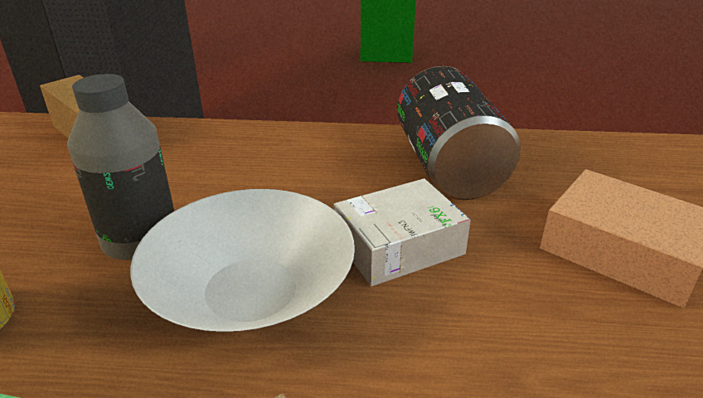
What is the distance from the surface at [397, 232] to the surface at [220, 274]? 119 millimeters
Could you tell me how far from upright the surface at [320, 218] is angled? 48°
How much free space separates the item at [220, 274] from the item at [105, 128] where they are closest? 17 millimeters
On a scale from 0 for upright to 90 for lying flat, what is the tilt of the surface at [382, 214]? 90°
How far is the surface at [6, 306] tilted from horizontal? 90°
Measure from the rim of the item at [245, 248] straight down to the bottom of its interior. 33 millimeters
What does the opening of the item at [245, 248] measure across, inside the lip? 131 millimeters
